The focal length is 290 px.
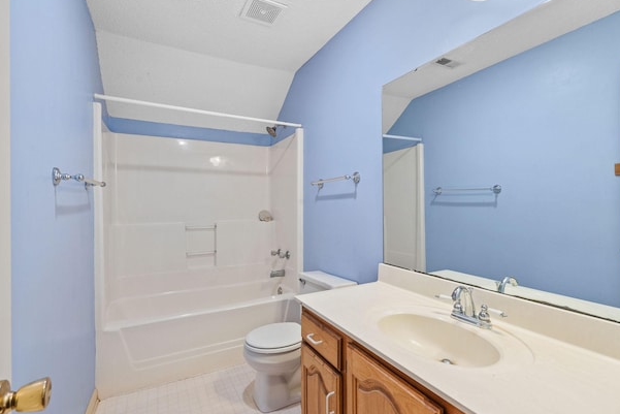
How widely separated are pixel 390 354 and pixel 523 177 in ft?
2.63

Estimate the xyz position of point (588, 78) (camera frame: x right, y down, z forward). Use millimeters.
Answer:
(871, -400, 894)

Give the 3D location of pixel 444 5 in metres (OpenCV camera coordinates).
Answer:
(0.61, -0.92, 1.32)

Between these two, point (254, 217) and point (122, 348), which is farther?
point (254, 217)

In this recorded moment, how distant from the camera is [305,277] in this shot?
2.19m

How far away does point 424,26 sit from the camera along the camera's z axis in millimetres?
1418

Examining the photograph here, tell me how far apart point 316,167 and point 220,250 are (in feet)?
4.52

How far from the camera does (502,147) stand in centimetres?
114

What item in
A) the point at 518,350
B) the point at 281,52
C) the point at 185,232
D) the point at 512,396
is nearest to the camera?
the point at 512,396

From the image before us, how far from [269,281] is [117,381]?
1467 mm

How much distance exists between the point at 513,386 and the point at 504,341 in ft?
0.90

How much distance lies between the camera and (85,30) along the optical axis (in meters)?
1.79

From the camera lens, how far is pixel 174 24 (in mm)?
2042

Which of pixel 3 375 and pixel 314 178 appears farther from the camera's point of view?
pixel 314 178

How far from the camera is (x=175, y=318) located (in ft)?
6.90

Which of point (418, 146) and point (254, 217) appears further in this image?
point (254, 217)

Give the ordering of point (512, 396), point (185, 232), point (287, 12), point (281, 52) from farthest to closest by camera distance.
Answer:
point (185, 232)
point (281, 52)
point (287, 12)
point (512, 396)

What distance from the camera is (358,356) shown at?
1026 millimetres

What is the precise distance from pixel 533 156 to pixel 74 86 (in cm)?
215

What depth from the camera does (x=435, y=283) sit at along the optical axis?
1.35 m

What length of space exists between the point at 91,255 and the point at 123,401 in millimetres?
945

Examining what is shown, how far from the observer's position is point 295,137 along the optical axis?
264 centimetres

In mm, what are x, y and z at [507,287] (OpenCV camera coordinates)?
(750, 306, 1101)
